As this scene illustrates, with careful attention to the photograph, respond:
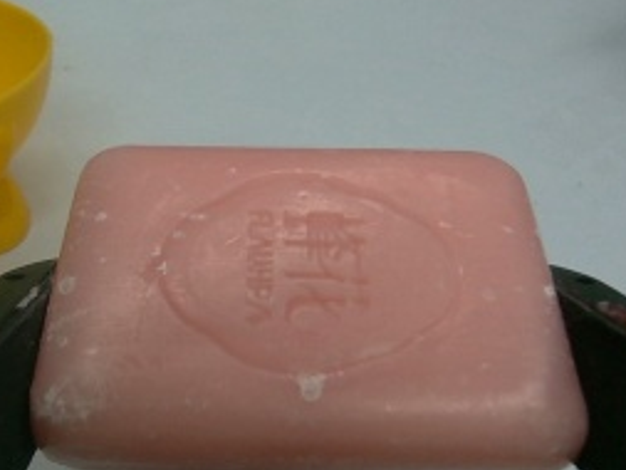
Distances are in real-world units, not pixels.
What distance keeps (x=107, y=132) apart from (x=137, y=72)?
3.9cm

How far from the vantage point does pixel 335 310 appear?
0.073m

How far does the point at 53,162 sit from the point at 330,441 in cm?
15.8

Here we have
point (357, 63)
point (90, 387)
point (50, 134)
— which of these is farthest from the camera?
point (357, 63)

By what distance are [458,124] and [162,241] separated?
0.618 ft

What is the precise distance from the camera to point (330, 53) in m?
0.256

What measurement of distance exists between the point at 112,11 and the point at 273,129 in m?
0.107

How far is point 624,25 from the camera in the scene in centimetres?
32.4

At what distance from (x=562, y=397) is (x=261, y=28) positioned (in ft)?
0.747

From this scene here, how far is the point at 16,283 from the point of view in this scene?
76mm

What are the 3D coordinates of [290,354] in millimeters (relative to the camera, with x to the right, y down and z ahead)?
(-3, 16, 69)

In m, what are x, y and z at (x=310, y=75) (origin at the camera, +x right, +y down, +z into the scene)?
(-0.002, -0.070, 0.242)

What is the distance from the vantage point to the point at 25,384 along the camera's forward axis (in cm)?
6.7

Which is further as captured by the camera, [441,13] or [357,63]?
[441,13]

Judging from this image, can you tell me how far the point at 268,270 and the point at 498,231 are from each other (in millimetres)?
35

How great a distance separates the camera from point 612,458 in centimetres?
7.6

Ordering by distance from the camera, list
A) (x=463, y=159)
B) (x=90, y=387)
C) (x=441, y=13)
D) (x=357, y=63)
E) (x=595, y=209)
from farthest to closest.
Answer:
(x=441, y=13), (x=357, y=63), (x=595, y=209), (x=463, y=159), (x=90, y=387)

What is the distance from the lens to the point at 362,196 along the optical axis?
0.277 feet

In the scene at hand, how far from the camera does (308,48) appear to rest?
10.05 inches

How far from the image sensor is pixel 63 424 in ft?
0.206

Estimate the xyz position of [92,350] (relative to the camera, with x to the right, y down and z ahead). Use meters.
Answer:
(-0.029, 0.015, 0.067)

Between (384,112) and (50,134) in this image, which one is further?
(384,112)

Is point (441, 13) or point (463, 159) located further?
point (441, 13)
